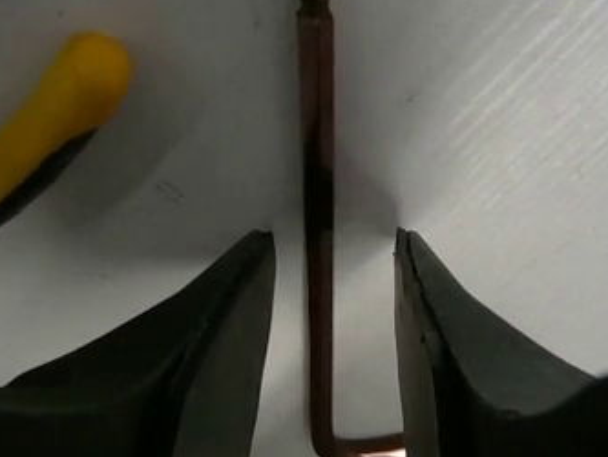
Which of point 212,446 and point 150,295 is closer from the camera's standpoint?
point 212,446

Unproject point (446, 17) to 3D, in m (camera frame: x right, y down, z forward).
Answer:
(0.024, -0.036, 0.119)

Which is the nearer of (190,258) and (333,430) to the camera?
(190,258)

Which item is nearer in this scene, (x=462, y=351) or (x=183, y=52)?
(x=462, y=351)

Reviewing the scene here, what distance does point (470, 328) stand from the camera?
0.092 metres

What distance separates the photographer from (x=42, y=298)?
152mm

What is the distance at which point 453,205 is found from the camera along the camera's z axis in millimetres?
149

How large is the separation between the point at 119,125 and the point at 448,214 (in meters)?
0.069

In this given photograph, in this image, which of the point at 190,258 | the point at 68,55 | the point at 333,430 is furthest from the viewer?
the point at 333,430

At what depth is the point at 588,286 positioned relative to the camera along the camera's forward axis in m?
0.172

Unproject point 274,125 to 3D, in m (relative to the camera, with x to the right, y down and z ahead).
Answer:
(-0.005, -0.019, 0.130)

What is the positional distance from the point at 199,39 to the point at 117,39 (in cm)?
1.3

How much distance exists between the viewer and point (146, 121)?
0.413ft

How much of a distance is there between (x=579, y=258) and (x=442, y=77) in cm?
6.5

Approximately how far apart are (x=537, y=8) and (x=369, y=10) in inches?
1.19

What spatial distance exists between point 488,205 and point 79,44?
0.087 metres

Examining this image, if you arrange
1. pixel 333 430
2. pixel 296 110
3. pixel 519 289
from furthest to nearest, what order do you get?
pixel 333 430, pixel 519 289, pixel 296 110

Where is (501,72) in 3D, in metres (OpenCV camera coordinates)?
(0.036, -0.029, 0.128)

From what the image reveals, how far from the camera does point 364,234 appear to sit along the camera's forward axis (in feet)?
0.496

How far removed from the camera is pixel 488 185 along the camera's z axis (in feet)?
0.480

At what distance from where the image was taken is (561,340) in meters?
0.186

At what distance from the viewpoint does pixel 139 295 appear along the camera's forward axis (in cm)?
15.5

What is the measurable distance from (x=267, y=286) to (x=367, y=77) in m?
0.046
